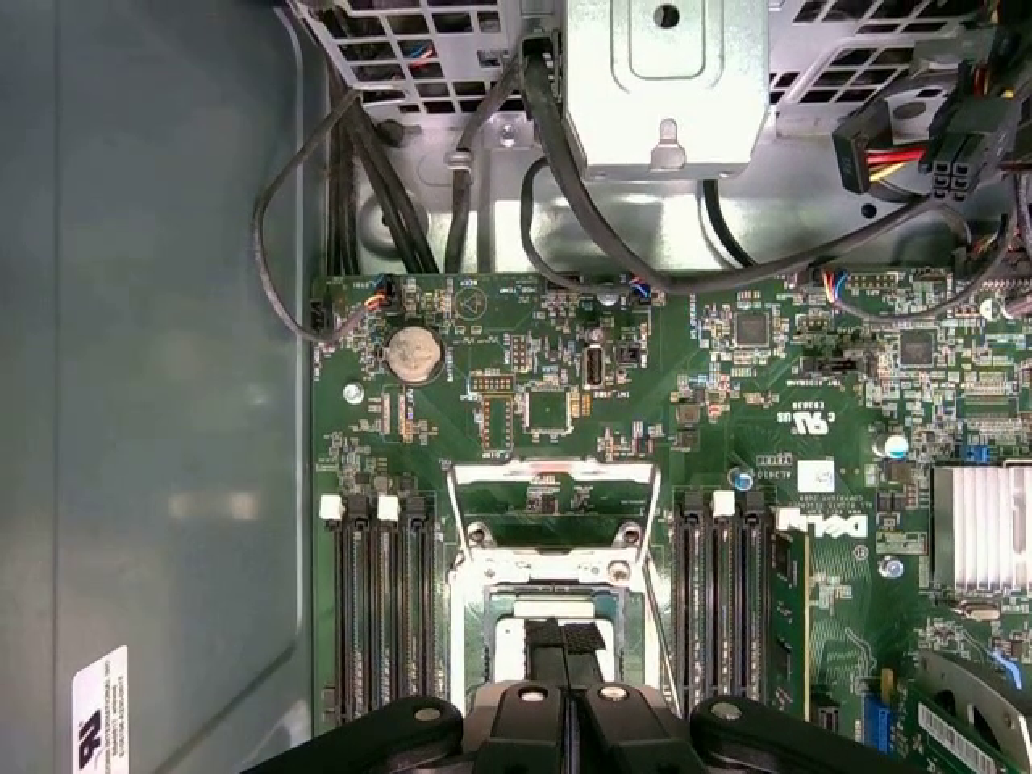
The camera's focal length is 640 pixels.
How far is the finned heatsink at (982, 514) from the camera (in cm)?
21.8
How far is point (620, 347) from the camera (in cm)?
22.4
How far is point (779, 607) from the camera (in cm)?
21.4
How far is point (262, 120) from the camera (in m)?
0.206
